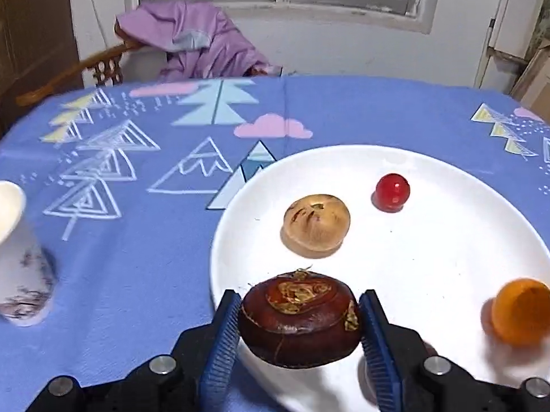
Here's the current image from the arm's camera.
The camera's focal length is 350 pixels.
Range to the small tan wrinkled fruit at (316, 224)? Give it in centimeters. approximately 22.9 cm
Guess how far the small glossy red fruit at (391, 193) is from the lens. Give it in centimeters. approximately 27.9 cm
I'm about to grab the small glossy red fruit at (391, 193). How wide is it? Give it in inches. approximately 1.1 in
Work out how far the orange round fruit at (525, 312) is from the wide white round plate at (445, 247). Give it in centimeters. approximately 9.6 cm
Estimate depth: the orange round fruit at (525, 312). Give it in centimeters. approximately 17.9 cm
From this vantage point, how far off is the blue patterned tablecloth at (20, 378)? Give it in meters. approximately 0.153 m
